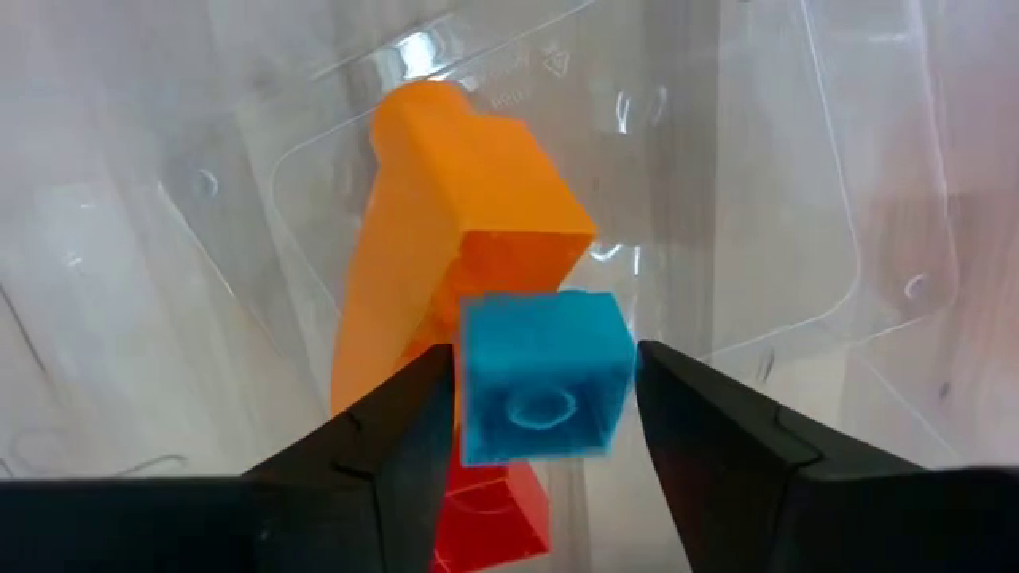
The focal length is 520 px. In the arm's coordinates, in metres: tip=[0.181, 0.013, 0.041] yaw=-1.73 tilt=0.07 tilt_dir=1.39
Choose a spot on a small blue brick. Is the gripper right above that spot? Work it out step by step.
Small blue brick: pixel (545, 400)
Where the gripper would land: (558, 371)
Gap right in the picture ≈ -0.003 m
Gap up in the picture ≈ 0.004 m
Picture right, in the arm's axes = (cos(yaw), sin(yaw)) = (cos(-1.73), sin(-1.73)) = (-0.159, -0.987)
Picture up, in the arm's axes = (-sin(yaw), cos(yaw)) = (0.987, -0.159)
Move = gap right · picture right + gap up · picture up = -0.003 · (-0.159, -0.987) + 0.004 · (0.987, -0.159) = (0.004, 0.002) m
Goal = tip + move = (0.181, 0.013) + (0.004, 0.002) = (0.185, 0.015) m
Distance to move = √(0.004² + 0.002²) = 0.004 m
Lined up (within 0.02 m)? 0.004 < 0.02, so yes
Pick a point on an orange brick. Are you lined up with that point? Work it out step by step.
Orange brick: pixel (464, 225)
Where the gripper would land: (558, 371)
Gap right in the picture ≈ -0.017 m
Gap up in the picture ≈ 0.033 m
Picture right, in the arm's axes = (cos(yaw), sin(yaw)) = (cos(-1.73), sin(-1.73)) = (-0.159, -0.987)
Picture up, in the arm's axes = (-sin(yaw), cos(yaw)) = (0.987, -0.159)
Move = gap right · picture right + gap up · picture up = -0.017 · (-0.159, -0.987) + 0.033 · (0.987, -0.159) = (0.035, 0.012) m
Goal = tip + move = (0.181, 0.013) + (0.035, 0.012) = (0.216, 0.025) m
Distance to move = √(0.035² + 0.012²) = 0.037 m
Lined up (within 0.02 m)? 0.037 ≥ 0.02, so no
